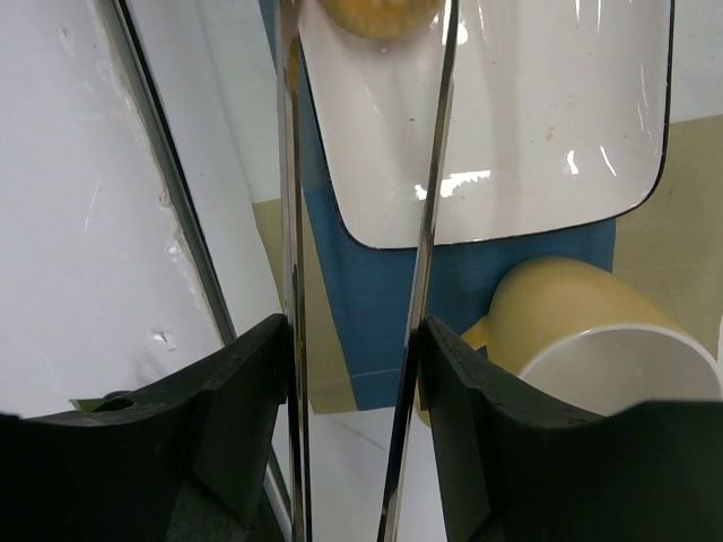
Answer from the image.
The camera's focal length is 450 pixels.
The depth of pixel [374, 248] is 23.0 centimetres.
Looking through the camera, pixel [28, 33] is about 22.7 centimetres away.
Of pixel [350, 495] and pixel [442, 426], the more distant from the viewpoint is pixel [350, 495].
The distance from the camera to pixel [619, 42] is 19.1 centimetres.
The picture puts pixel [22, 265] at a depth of 28.0 centimetres.
